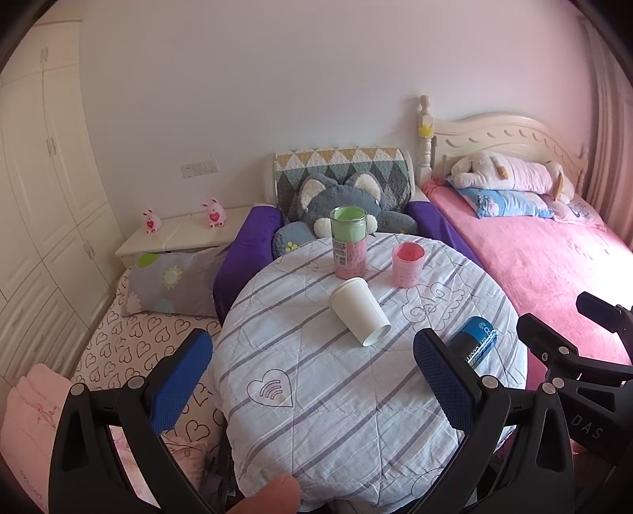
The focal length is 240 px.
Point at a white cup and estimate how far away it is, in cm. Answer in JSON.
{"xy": [352, 300], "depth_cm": 36.5}
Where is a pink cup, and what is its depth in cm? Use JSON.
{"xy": [403, 279], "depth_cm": 44.1}
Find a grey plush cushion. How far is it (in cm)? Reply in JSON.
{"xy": [174, 282], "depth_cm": 102.4}
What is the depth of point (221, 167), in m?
1.321
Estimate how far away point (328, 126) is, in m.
1.168
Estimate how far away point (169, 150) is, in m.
1.243
